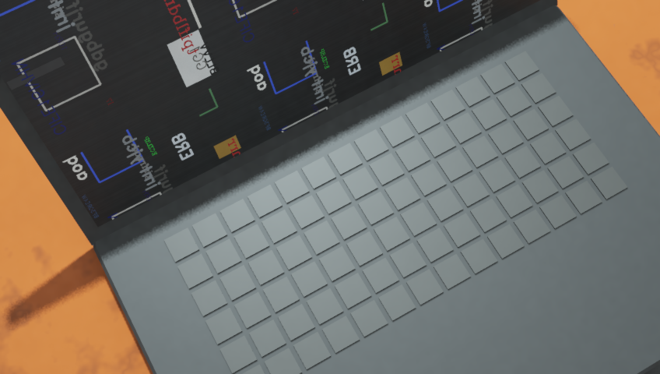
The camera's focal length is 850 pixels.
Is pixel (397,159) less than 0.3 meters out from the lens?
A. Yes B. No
B
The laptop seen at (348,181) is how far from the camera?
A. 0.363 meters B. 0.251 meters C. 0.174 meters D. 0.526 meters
D
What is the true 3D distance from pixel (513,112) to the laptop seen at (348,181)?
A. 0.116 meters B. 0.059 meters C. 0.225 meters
A
